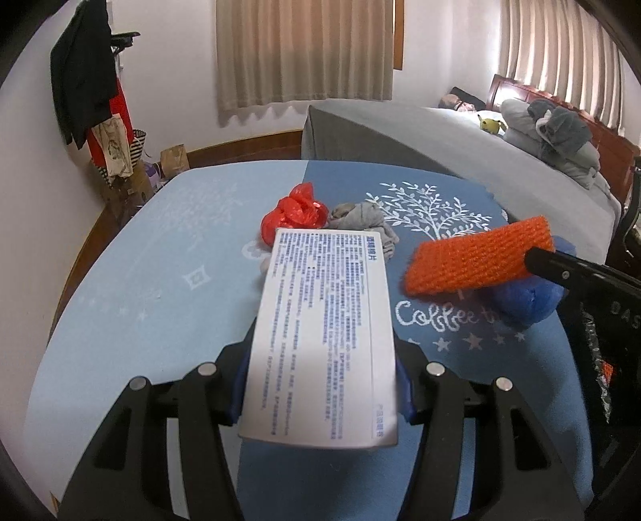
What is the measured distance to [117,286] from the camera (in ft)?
0.67

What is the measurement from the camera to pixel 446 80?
2011mm

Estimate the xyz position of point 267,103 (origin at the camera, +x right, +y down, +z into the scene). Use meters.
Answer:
(-0.436, -1.278, 1.637)

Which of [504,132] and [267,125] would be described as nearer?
[504,132]

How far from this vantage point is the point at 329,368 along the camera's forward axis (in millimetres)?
82

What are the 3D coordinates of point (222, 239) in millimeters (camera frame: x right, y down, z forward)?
(-112, -27, 258)

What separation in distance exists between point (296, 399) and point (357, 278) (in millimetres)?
57

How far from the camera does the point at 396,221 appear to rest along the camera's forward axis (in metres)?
0.28

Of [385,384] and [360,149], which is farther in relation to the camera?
[360,149]

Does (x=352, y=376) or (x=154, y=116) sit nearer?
(x=352, y=376)

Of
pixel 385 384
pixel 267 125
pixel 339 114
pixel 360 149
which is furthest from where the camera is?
pixel 267 125

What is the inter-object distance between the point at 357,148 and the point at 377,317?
112.8cm

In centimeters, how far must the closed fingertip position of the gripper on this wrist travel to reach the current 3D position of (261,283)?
10.0

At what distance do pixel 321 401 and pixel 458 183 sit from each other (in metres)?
0.43

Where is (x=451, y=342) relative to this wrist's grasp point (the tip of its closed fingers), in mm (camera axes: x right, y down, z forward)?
(101, 27, 36)

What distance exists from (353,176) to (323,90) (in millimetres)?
1863

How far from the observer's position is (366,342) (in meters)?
0.09

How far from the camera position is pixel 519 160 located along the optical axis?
2.548 ft

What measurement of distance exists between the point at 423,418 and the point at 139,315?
0.24 metres

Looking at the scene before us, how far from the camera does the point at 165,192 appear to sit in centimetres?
36.0

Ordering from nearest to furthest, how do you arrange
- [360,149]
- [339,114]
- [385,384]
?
[385,384] → [360,149] → [339,114]

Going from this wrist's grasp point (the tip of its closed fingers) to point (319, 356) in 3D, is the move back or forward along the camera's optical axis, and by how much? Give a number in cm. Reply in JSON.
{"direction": "back", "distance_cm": 4.5}

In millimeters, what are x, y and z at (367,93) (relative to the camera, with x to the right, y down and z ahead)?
(407, -1535, 1824)

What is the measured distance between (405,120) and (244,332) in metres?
1.18

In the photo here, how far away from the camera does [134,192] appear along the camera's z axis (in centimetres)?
115.5

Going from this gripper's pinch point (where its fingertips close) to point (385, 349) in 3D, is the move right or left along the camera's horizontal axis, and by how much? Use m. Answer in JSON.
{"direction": "right", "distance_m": 0.024}

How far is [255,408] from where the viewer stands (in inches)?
2.83
